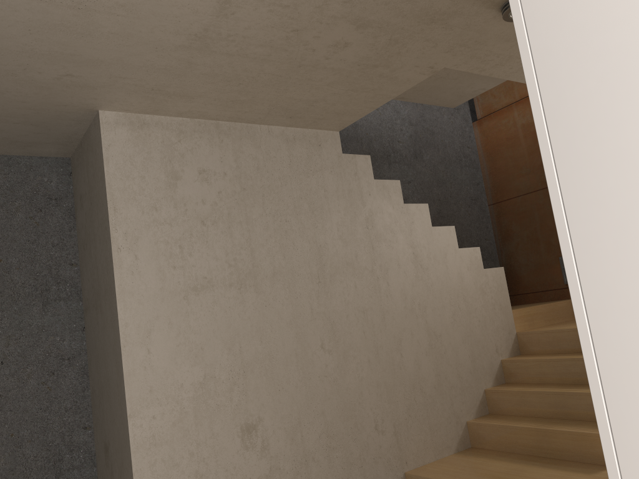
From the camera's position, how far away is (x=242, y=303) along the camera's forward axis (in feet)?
10.5

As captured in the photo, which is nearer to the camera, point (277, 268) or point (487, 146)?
point (277, 268)

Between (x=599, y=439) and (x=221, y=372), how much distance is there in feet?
7.21

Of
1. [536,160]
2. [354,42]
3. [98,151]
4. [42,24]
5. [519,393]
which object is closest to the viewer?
[42,24]

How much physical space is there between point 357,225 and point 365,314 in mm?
604

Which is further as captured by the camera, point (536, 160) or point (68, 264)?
point (536, 160)

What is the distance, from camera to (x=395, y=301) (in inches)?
151

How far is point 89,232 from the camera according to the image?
324cm

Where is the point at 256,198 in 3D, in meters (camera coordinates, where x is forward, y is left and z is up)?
(3.38, 0.39, 0.25)

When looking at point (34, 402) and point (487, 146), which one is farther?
point (487, 146)

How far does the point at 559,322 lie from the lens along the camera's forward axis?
15.9 feet

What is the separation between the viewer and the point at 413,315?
3908 millimetres

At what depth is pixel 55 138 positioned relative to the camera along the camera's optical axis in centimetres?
324

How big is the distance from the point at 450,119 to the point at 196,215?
11.7ft

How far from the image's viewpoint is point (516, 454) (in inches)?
143

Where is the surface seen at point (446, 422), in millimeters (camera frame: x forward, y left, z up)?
(3885, -891, -1286)

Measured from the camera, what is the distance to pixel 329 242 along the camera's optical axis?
143 inches

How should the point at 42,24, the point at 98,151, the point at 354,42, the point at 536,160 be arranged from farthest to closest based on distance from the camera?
1. the point at 536,160
2. the point at 98,151
3. the point at 354,42
4. the point at 42,24

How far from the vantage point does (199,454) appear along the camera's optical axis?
2884 millimetres

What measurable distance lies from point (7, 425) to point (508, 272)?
4579 millimetres

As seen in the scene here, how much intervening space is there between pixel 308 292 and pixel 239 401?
0.78 m

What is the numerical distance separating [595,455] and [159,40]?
10.6 ft

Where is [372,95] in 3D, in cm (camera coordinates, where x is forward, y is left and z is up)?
(329, -31, 86)
